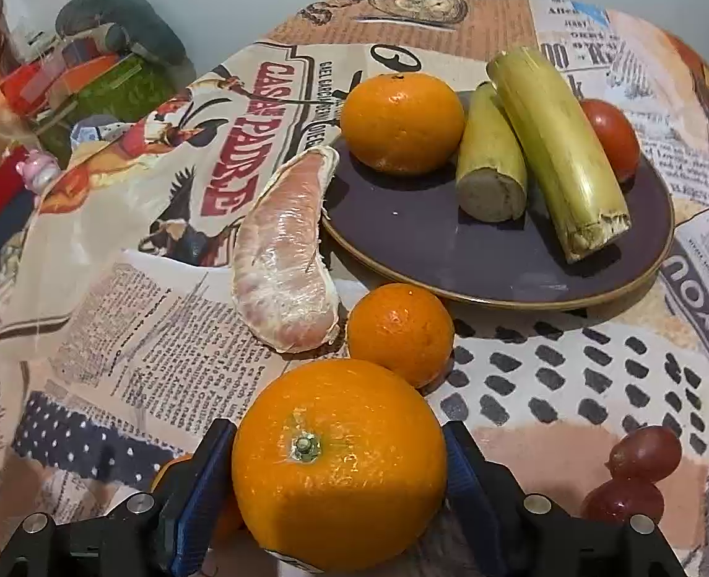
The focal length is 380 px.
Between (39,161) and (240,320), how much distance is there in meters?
0.856

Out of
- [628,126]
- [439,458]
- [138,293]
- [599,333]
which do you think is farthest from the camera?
[138,293]

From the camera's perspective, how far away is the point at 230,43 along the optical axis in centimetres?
118.9

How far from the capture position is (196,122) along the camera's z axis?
0.301m

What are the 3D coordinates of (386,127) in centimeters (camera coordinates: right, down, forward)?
(1.6, -8.0, 17.9)

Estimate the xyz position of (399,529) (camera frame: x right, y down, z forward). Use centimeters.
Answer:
(1.2, 5.9, 8.0)

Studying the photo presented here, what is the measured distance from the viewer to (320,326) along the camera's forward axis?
0.482ft

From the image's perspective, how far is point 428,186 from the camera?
201 mm

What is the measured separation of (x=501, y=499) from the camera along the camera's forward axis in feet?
0.235

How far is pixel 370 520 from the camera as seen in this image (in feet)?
0.257

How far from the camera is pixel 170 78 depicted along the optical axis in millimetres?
1302

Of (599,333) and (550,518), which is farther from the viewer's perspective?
(599,333)

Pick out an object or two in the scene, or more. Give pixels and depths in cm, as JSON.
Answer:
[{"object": "large orange", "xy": [339, 465], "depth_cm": 8.3}, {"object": "plate", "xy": [502, 278], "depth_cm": 14.4}]

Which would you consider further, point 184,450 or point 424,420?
point 184,450

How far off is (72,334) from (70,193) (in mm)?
143

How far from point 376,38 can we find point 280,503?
1.488 ft

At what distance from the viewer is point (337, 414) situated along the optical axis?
0.299ft

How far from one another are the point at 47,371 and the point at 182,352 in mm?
114
